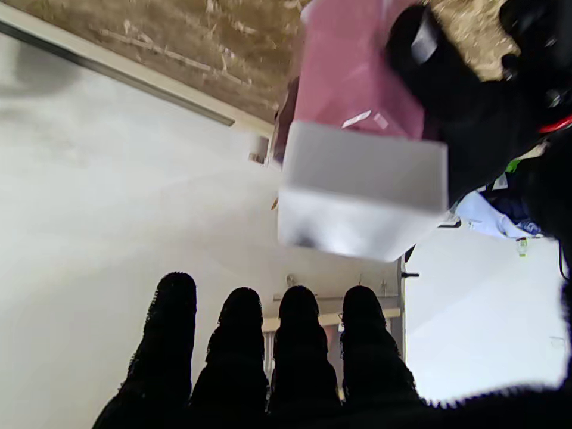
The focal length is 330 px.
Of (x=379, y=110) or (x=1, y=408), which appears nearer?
(x=379, y=110)

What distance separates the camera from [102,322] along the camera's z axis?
21.55 inches

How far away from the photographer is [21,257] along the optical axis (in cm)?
49.3

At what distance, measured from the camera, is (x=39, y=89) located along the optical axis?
519 mm

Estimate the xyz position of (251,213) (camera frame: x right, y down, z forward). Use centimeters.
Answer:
(-7.9, -0.2, 75.8)

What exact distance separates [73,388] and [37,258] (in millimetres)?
205

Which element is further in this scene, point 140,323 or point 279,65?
point 140,323

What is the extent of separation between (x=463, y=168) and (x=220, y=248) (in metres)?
0.597

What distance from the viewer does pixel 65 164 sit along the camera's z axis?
0.538m

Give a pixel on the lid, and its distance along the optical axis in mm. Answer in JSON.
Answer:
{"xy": [362, 185], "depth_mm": 106}

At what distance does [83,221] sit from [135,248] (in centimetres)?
9.1

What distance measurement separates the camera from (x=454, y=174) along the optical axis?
0.151 meters

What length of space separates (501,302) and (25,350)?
2.221 m

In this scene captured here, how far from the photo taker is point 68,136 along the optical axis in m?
0.542

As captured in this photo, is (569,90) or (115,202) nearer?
(569,90)

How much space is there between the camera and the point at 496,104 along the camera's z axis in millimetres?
133

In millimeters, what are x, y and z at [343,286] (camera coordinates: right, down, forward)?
(165, 205, 923)

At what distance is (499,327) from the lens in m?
1.845
